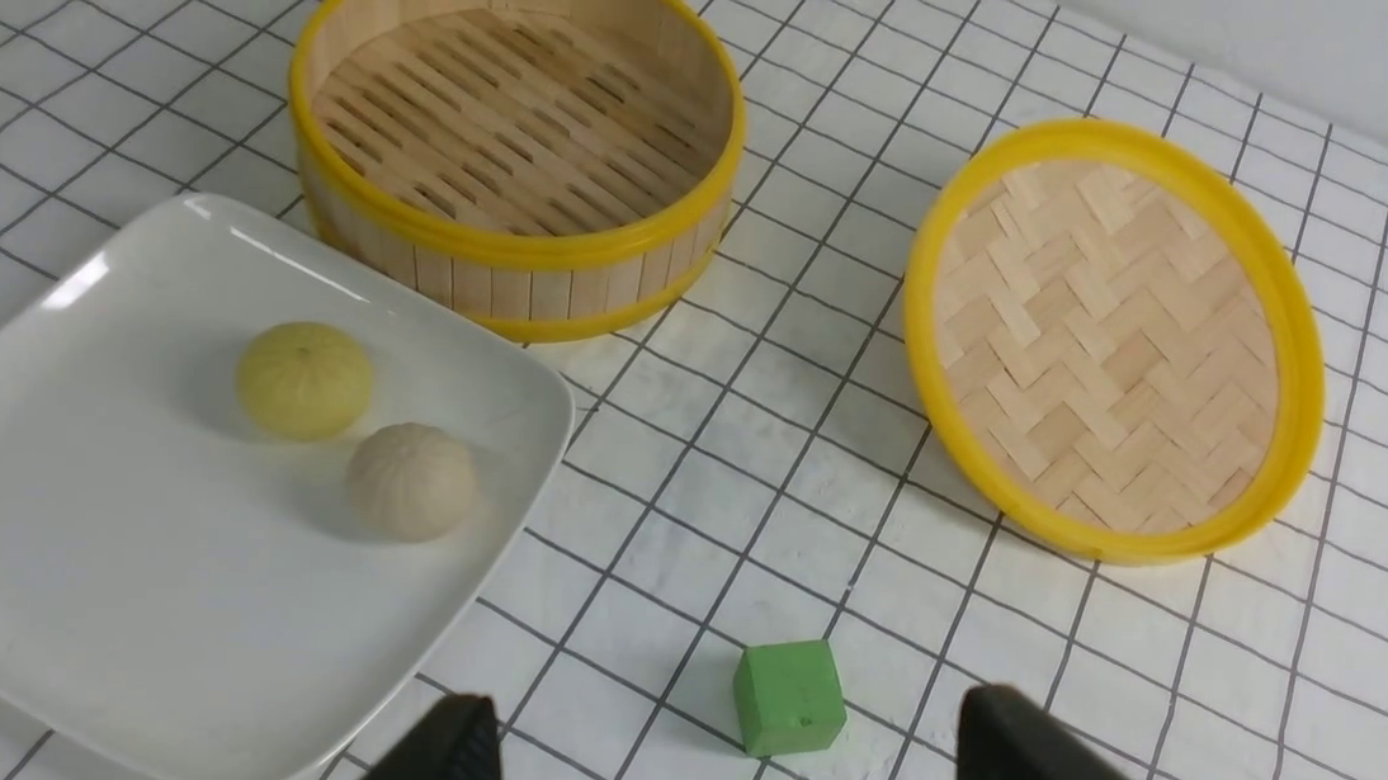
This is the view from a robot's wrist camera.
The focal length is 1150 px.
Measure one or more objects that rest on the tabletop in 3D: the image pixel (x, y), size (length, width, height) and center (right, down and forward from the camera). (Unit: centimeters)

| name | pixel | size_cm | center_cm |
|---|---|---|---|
| green block | [789, 699] | [3.8, 3.6, 3.7] | [3.5, 12.6, 45.1] |

